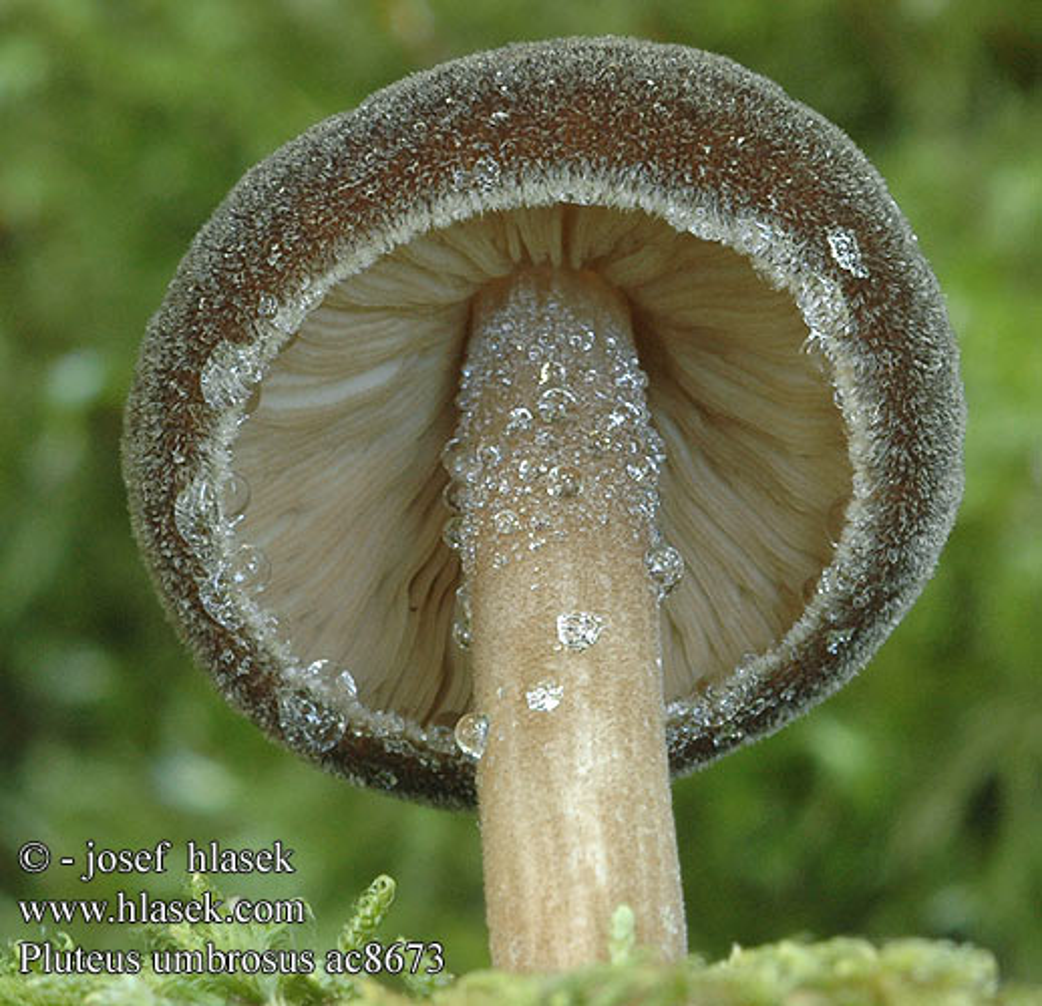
Give your best guess for how wide the mushroom base is. Give it in mm.
It measures about 9 millimeters.

Give your best guess for how wide the mushroom is. Give it in mm.
It measures about 41 millimeters.

Give your best guess for how wide the cap underside is. Give it in mm.
It measures about 35 millimeters.

